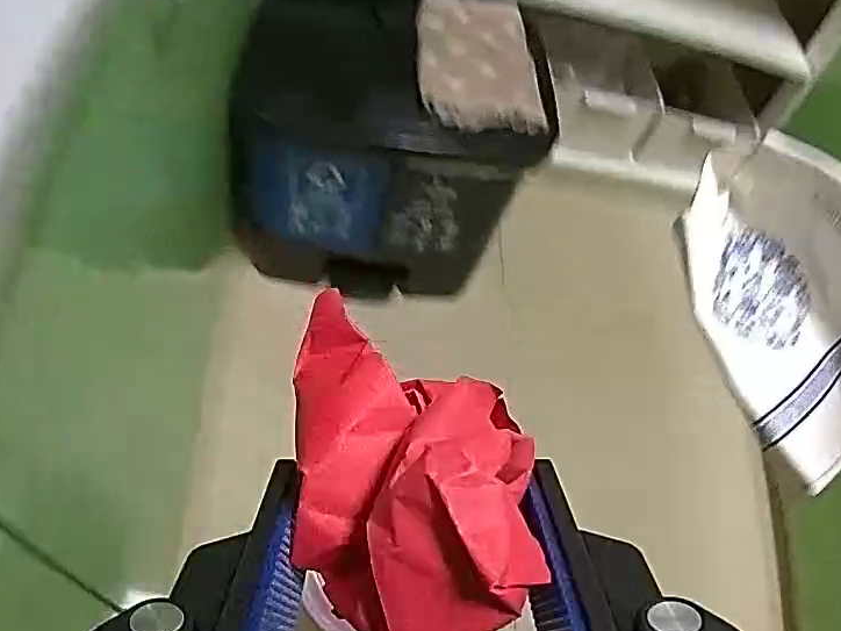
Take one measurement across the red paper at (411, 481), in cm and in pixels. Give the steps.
True size ≈ 3.4 cm
Edges: (303, 480), (526, 483)
Size in pixels = √((526 − 303)² + (483 − 480)²) = 223 px
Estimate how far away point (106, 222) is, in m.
0.389
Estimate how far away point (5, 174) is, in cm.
21.7
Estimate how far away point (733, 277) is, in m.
0.187
